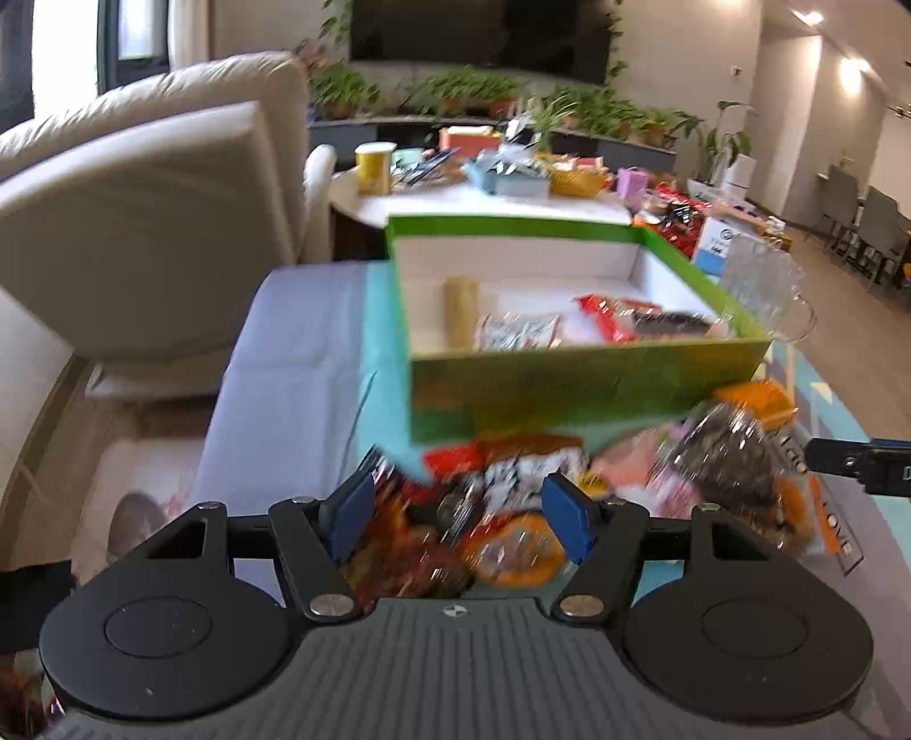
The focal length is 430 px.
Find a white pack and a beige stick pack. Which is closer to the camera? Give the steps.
White pack: at (518, 333), depth ≈ 29.9 cm
Beige stick pack: at (462, 308), depth ≈ 34.2 cm
Depths: 29.9 < 34.2
Closer: white pack
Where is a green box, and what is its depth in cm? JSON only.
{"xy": [570, 393], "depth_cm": 24.7}
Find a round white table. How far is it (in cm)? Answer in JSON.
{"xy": [484, 200], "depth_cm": 88.2}
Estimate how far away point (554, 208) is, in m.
0.892
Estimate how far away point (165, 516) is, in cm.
68.7
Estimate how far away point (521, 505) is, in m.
0.205
